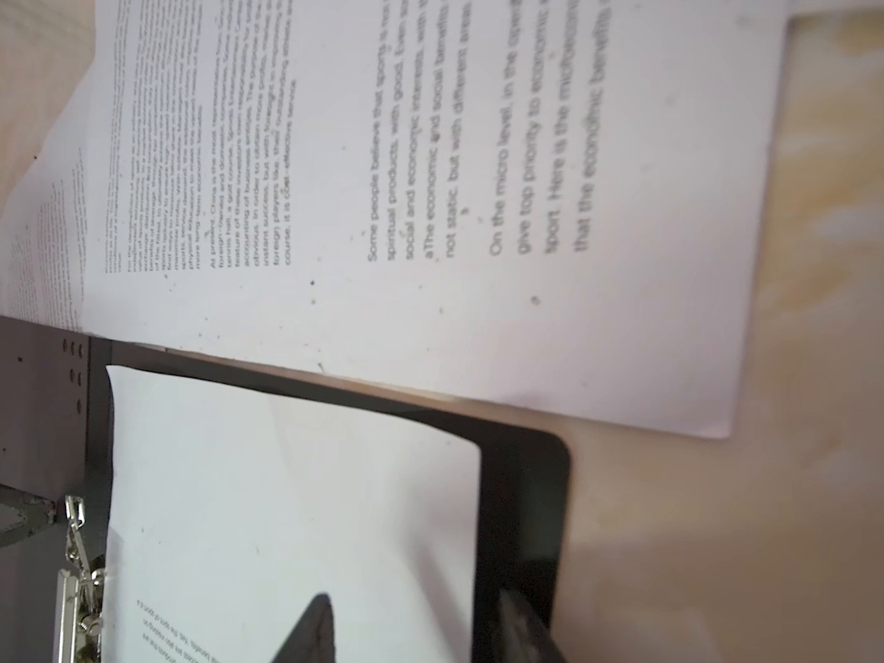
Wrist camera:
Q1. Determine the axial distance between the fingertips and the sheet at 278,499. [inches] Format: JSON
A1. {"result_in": 1.8}

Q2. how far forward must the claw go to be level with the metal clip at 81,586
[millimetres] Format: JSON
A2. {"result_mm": 82}

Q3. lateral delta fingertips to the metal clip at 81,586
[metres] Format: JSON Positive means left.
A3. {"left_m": 0.162}

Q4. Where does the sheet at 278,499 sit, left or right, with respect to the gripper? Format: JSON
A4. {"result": "left"}

